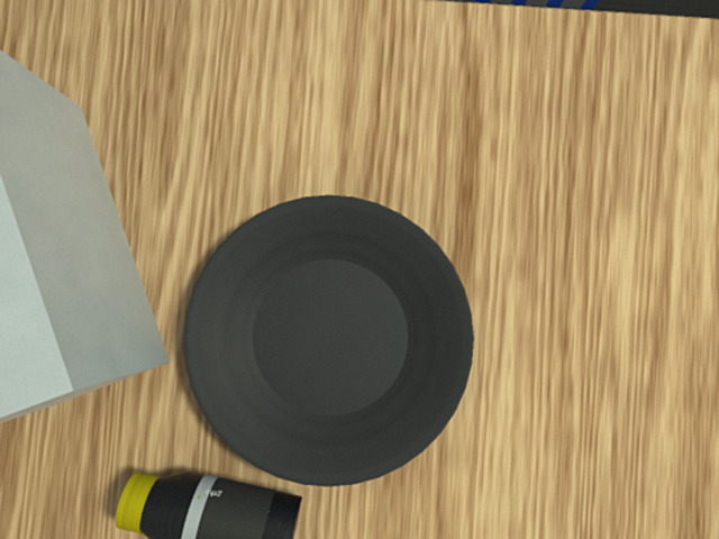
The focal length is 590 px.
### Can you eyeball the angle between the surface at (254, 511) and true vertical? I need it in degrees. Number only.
46

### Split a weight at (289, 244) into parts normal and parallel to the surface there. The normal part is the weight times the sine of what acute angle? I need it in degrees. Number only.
62

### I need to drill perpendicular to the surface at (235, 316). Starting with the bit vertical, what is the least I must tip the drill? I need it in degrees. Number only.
27

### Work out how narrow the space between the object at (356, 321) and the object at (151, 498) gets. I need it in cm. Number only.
0.7

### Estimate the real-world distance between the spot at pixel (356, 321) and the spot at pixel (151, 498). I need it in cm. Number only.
14.6

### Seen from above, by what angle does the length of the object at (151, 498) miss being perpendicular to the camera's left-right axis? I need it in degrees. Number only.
75

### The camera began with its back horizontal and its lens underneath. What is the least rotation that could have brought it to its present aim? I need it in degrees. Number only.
4

